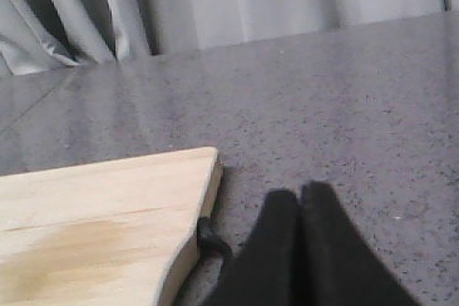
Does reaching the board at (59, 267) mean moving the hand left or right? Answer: Left.
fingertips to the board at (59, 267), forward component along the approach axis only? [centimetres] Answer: About 14.2 cm.
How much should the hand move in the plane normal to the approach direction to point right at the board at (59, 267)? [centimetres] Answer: Left by 11.2 cm, down by 12.1 cm.
